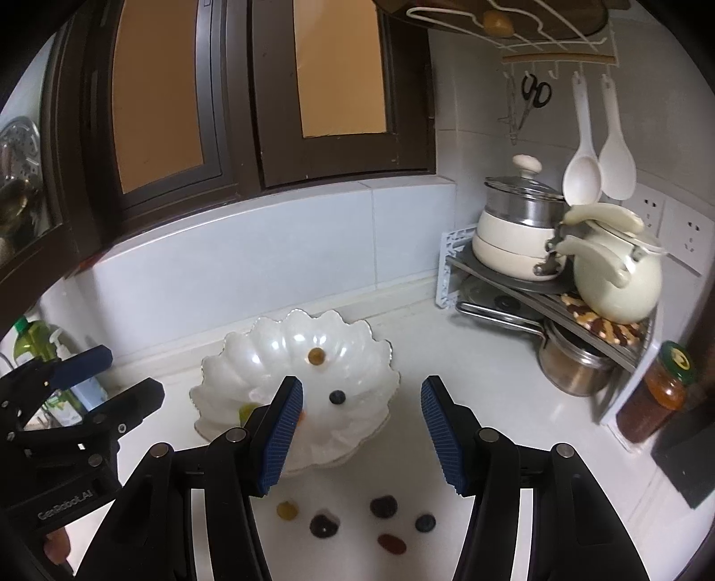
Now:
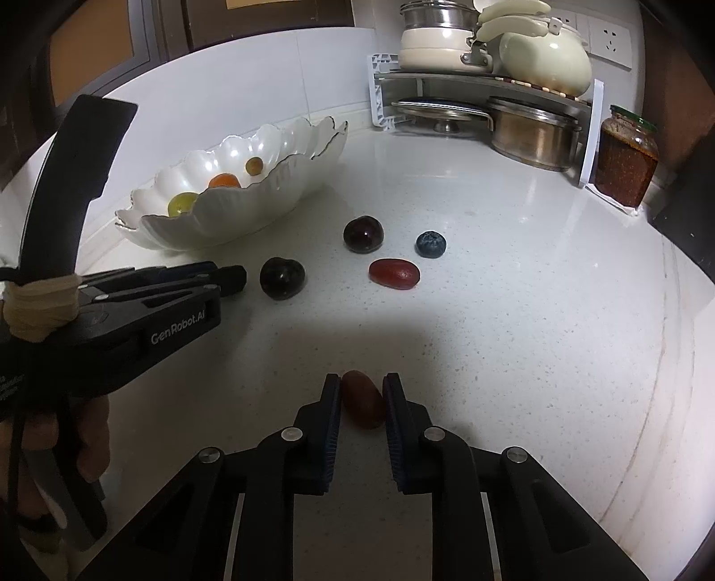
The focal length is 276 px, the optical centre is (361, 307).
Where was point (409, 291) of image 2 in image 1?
[398, 555]
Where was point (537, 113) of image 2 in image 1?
[583, 355]
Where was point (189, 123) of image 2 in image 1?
[258, 285]
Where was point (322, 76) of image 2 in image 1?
[395, 245]
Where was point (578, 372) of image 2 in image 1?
out of view
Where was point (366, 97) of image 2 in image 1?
[435, 266]
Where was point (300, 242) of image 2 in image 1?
[341, 488]
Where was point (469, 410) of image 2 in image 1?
out of view
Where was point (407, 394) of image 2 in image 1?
out of view
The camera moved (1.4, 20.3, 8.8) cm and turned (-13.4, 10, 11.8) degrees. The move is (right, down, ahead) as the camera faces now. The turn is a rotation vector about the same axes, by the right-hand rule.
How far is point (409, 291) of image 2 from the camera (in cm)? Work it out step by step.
Match in image 1: (398, 555)
Lens distortion: too large to triangulate
Estimated depth ≈ 17.2 cm
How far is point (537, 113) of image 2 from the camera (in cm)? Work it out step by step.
Match in image 1: (583, 355)
Lens distortion: too large to triangulate
Estimated depth ≈ 25.0 cm
